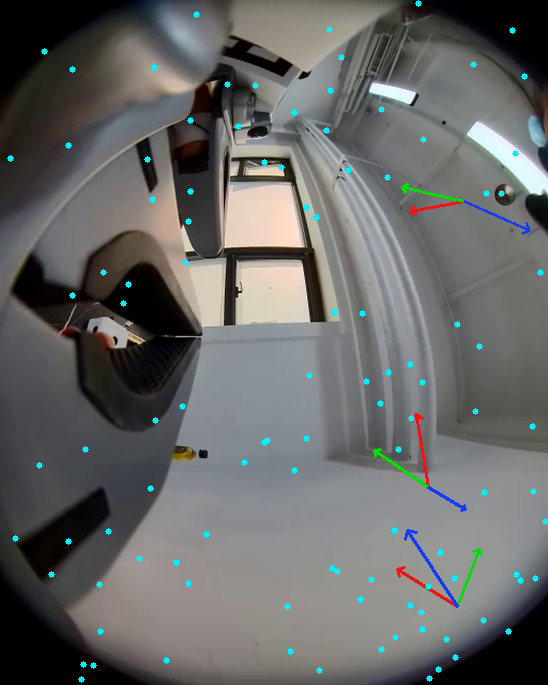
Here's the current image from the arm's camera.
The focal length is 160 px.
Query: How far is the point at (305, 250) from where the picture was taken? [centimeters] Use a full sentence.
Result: From the lens, the point at (305, 250) is about 166.2 centimetres away.
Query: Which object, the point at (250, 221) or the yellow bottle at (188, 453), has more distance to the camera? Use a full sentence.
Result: Measured from the camera, the farther of the point at (250, 221) and the yellow bottle at (188, 453) is the point at (250, 221).
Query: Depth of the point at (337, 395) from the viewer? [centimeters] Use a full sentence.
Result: The camera sees the point at (337, 395) at a depth of 114.6 centimetres.
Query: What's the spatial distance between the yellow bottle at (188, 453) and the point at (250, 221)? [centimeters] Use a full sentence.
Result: Measured point to point, the yellow bottle at (188, 453) and the point at (250, 221) are 236.7 centimetres apart.
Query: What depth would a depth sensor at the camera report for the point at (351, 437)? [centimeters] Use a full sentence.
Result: The point at (351, 437) lies at roughly 108.5 centimetres from the camera.
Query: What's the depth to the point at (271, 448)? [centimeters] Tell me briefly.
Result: The depth of the point at (271, 448) is 101.4 centimetres.
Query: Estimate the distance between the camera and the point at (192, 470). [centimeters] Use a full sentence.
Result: Relative to the camera, the point at (192, 470) sits at a depth of 88.8 centimetres.
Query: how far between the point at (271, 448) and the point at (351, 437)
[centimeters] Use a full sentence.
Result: Going straight from the point at (271, 448) to the point at (351, 437) covers 62.3 centimetres.
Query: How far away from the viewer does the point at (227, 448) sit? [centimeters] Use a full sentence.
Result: The distance between the lens and the point at (227, 448) is 98.5 centimetres.
